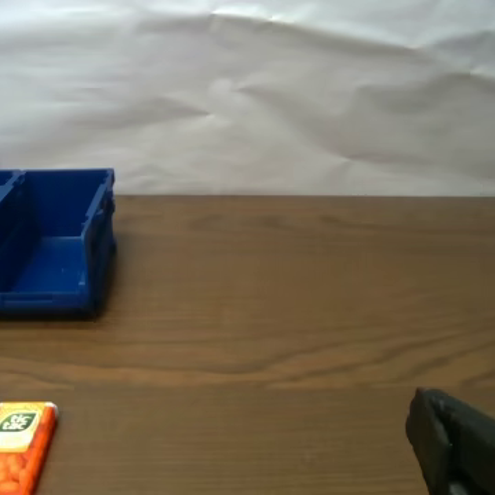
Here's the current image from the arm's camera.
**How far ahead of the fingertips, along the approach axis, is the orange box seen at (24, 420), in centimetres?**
11.9 centimetres

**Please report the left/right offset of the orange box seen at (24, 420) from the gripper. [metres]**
left 0.114 metres

